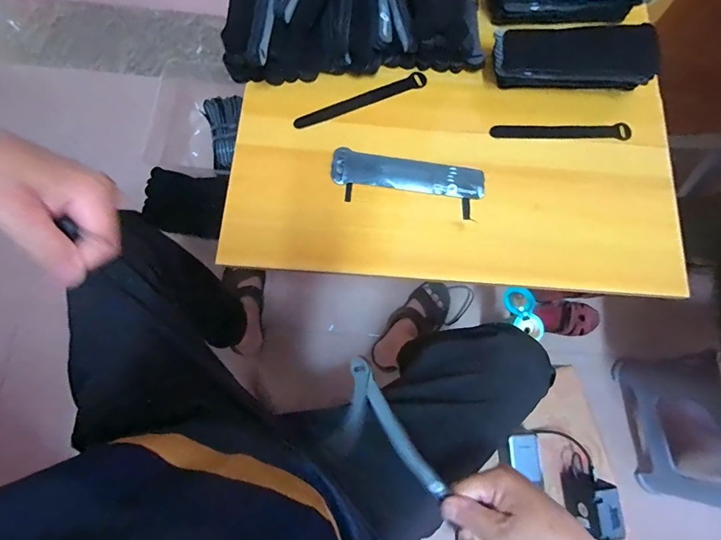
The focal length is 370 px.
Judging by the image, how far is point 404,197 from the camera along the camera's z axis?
488mm

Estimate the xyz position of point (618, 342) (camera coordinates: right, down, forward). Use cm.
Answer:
(65.3, 18.3, 93.6)

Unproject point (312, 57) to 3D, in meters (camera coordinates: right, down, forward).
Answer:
(-0.066, -0.289, 0.509)

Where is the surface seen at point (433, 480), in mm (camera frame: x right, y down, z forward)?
(74, 215, 381)

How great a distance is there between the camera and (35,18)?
1.088 metres

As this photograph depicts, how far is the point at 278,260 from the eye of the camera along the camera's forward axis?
47.1 centimetres

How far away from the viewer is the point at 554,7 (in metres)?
0.523

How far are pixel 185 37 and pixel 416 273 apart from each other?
1142 millimetres

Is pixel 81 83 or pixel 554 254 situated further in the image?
pixel 81 83

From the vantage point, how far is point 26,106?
112.9 centimetres

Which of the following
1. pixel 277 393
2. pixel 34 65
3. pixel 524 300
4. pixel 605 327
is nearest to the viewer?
pixel 524 300

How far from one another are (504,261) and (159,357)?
0.491 m

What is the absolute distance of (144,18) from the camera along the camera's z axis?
1094mm

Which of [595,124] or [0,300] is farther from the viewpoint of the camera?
[0,300]

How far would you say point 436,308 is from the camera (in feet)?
2.936

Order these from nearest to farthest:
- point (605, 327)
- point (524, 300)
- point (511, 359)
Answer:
1. point (511, 359)
2. point (524, 300)
3. point (605, 327)

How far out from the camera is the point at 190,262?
0.611 m

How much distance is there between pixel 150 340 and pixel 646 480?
1057 millimetres

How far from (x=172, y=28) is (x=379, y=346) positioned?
1.109m

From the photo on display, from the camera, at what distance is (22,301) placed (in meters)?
0.854

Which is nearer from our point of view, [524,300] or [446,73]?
[446,73]

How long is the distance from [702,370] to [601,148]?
1.964 feet

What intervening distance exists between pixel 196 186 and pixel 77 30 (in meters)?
0.674
